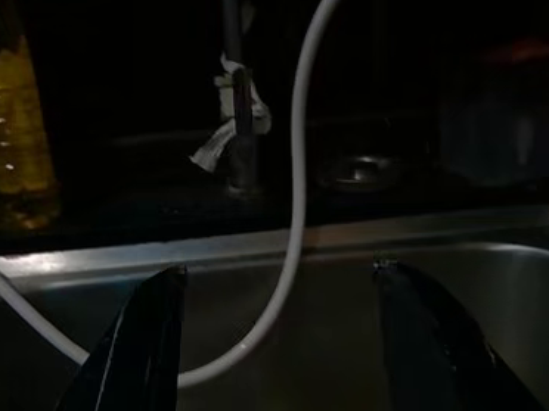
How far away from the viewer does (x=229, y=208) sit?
0.501 m

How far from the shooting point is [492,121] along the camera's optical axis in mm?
487

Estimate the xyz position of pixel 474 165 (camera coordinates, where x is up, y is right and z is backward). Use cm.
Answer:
(3.4, 16.6, -50.7)

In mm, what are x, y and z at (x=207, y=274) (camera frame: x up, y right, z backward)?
(-55, -54, -471)

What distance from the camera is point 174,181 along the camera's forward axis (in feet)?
1.817

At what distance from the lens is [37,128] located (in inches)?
18.61

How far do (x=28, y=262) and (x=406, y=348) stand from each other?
0.429 metres

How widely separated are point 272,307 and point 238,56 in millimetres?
201

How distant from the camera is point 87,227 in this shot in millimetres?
490

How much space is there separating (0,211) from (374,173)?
0.323 meters

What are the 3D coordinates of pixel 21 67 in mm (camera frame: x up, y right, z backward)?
(111, -202, -455)

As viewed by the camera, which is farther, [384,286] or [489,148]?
[489,148]

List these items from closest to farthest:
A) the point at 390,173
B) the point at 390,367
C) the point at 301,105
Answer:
the point at 390,367 → the point at 301,105 → the point at 390,173

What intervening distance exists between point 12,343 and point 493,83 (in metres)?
0.425

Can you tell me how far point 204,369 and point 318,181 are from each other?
0.185 meters

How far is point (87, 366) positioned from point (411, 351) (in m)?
0.049

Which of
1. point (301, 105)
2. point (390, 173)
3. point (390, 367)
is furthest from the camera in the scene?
point (390, 173)

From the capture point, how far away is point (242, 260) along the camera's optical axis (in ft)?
1.559

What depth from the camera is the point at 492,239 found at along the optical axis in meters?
0.479

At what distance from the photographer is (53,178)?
49.2 centimetres

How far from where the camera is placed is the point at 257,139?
463 mm

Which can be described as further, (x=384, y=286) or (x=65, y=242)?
(x=65, y=242)

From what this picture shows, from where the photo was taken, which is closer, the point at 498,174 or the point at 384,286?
the point at 384,286
